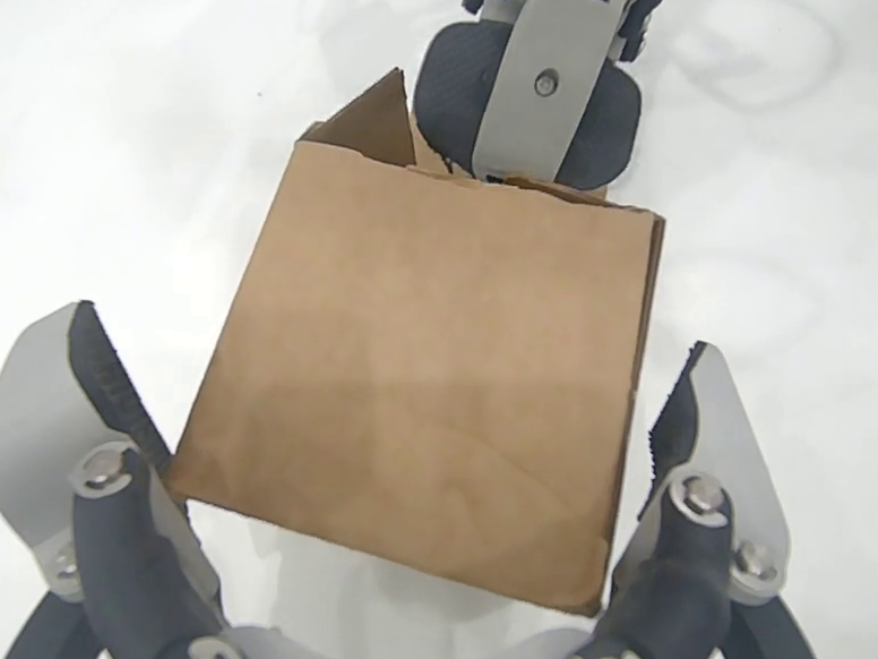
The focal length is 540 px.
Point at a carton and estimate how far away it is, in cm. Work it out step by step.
Position in the image: (422, 375)
Edges: (246, 270), (635, 391)
Size in pixels = √((635 − 246)² + (391 − 270)²) = 407 px
Real size ≈ 7.9 cm
Depth = focal length × real size / size in pixels = 540 × 7.9 / 407 = 10.5 cm
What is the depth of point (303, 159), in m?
0.120
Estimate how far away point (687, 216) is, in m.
0.200
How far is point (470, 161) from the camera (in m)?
0.145
